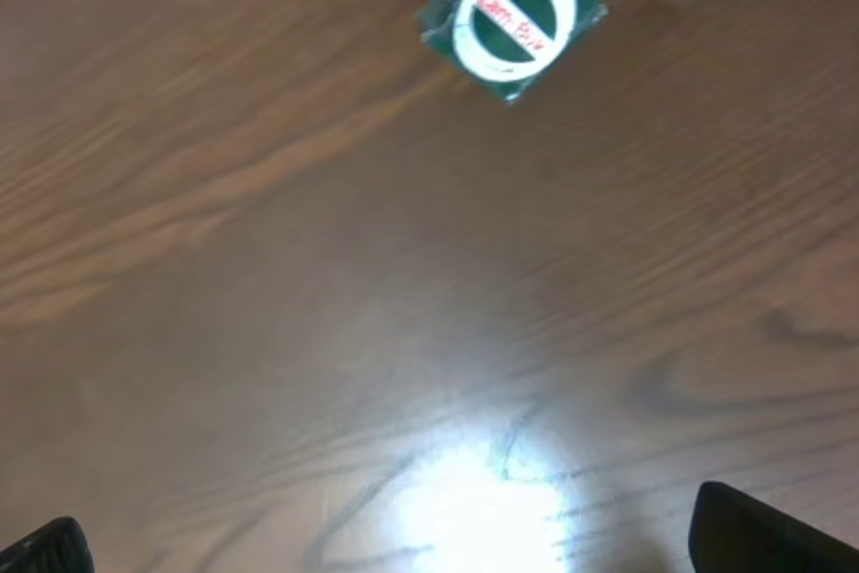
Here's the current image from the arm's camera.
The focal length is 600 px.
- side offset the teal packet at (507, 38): Right 6.4 cm
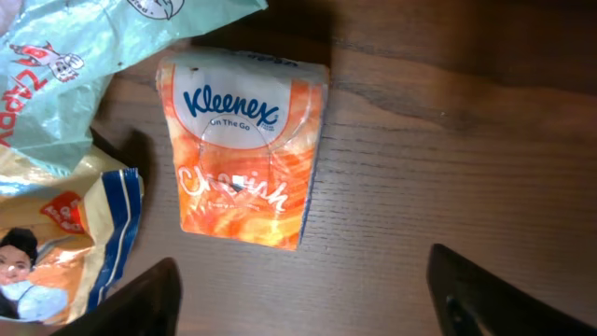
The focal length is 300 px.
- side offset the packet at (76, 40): Left 6.1 cm
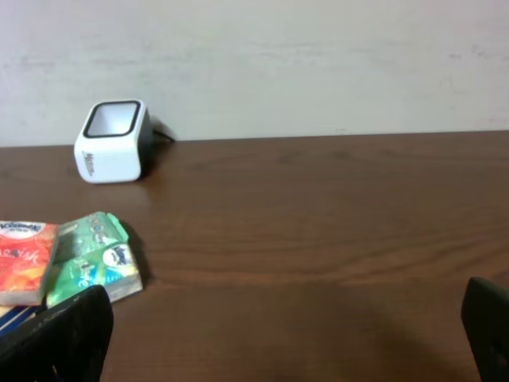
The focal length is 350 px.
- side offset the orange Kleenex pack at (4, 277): Left 21.2 cm
